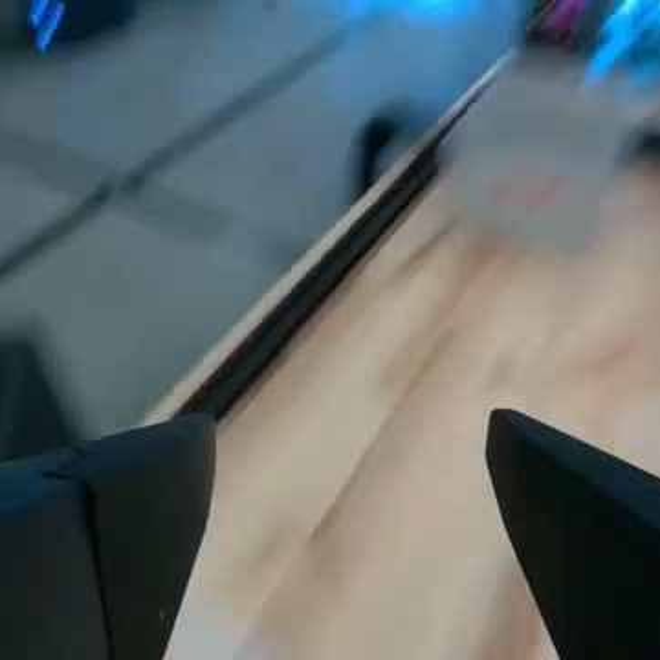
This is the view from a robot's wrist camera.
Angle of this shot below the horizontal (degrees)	46 deg
